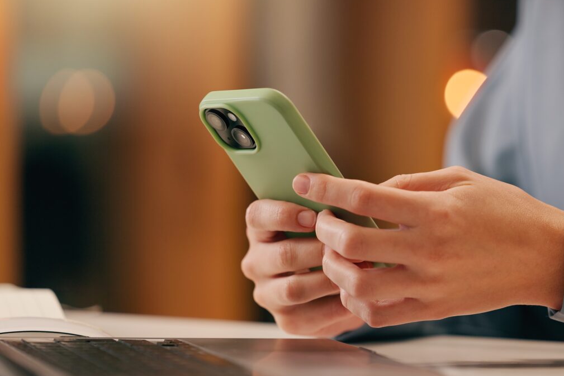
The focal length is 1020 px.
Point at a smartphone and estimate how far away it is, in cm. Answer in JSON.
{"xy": [270, 144], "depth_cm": 58.7}
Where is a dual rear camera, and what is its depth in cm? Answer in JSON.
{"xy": [230, 128], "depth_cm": 59.6}
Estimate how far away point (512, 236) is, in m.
0.558
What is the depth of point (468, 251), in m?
0.547
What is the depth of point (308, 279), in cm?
65.4
